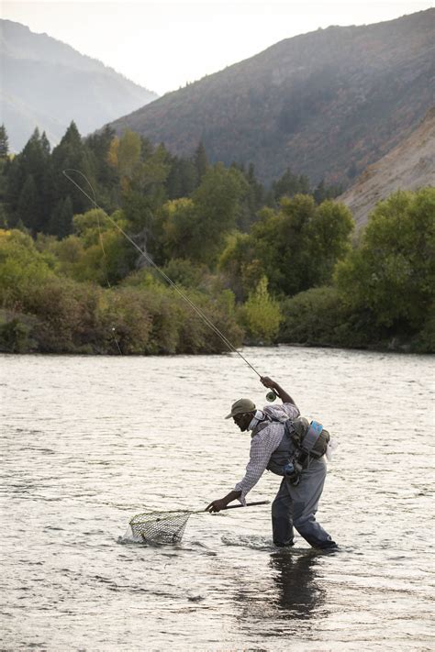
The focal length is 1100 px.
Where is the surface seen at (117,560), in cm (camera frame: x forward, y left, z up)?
(1131, 103, -242)

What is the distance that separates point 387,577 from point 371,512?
12.5ft

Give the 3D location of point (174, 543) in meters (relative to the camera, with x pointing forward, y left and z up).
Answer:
(12.30, 0.48, -2.44)

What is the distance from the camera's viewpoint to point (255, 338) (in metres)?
64.1

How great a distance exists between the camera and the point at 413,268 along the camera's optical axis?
2486 inches

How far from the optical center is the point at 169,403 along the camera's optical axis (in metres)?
29.6

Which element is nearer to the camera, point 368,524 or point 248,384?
point 368,524

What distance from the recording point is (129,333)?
48812mm

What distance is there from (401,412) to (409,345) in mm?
34782

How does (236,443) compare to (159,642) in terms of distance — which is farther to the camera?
(236,443)

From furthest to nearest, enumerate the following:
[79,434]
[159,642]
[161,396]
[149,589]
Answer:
[161,396] → [79,434] → [149,589] → [159,642]

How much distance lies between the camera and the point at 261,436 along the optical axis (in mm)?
11141

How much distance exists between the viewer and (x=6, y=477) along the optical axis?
16.5 m

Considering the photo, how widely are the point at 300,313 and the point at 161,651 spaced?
59.7 meters

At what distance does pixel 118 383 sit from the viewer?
3422 cm

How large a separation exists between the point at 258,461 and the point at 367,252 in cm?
5447

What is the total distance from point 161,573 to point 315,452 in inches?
77.8

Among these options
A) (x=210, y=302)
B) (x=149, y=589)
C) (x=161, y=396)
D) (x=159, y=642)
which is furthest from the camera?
(x=210, y=302)

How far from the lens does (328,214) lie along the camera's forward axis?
77.4 m

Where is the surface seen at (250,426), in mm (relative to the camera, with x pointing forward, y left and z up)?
(11211, -342, -1031)

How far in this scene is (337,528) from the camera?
530 inches

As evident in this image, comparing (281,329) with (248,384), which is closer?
(248,384)

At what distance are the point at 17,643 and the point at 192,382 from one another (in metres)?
27.4
